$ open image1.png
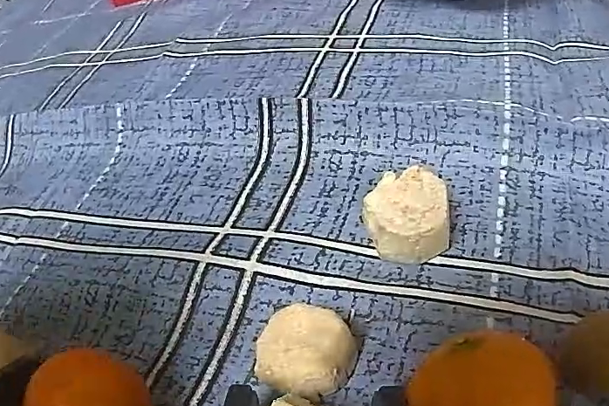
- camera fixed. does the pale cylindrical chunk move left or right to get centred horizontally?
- Left.
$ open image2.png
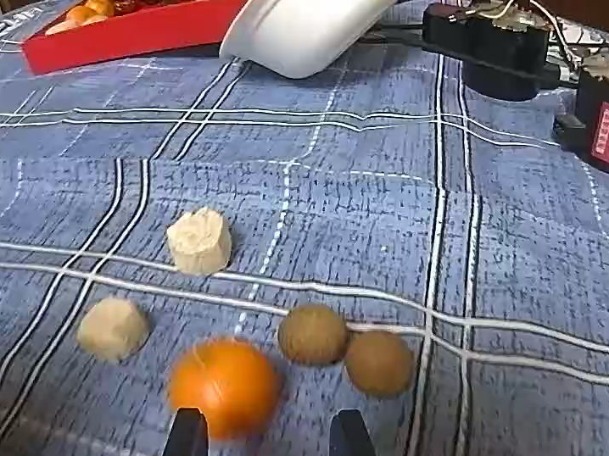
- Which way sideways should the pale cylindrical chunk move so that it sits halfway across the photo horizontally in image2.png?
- Right.
